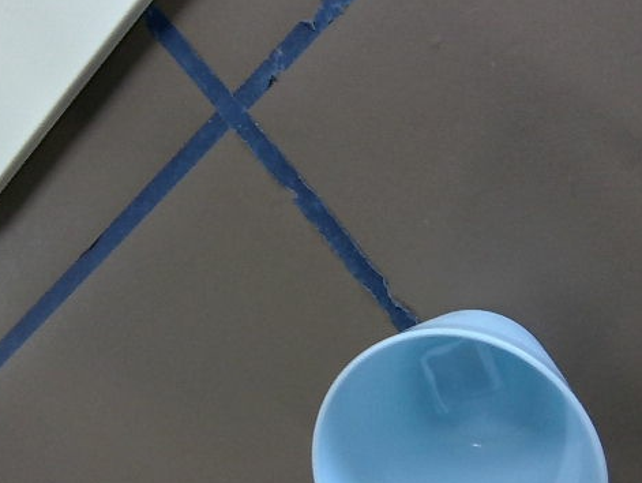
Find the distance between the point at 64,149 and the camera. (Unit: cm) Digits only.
29.7
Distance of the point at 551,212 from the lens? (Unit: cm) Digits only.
22.8
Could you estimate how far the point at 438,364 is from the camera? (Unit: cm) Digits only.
23.8
